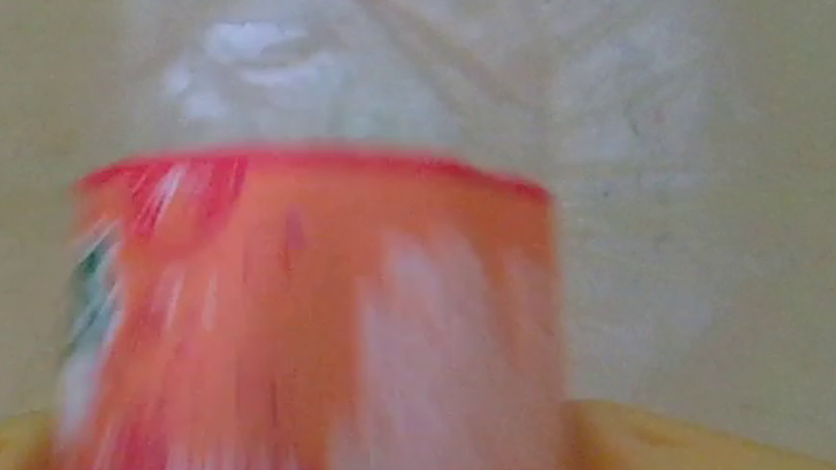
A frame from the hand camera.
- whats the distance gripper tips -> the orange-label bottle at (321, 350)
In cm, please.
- I'd put it at 2.7 cm.
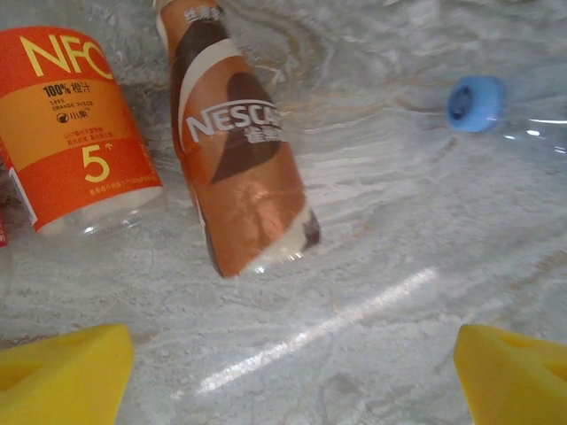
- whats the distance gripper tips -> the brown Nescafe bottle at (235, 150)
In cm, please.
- I'd put it at 8.8 cm.
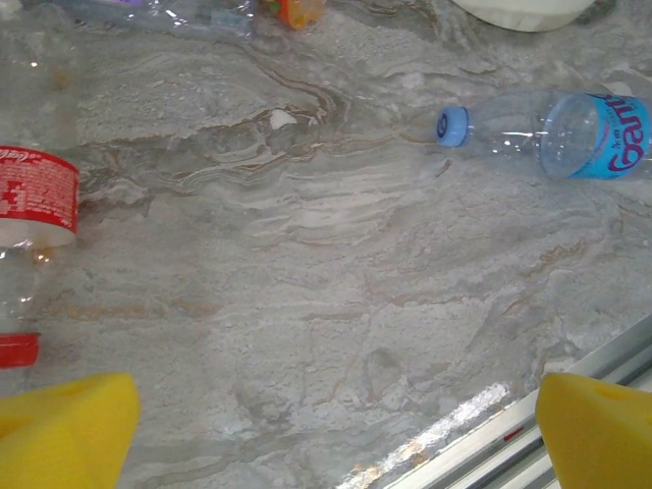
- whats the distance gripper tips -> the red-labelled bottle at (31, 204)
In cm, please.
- I'd put it at 23.1 cm.
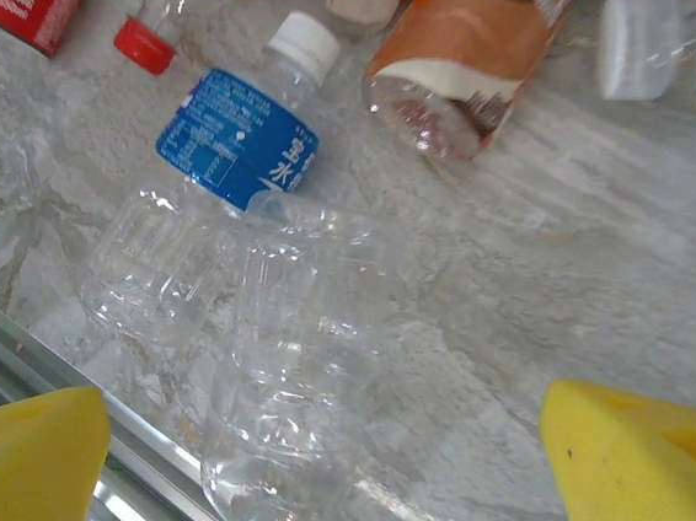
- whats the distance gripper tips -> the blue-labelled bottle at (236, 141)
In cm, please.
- I'd put it at 13.0 cm.
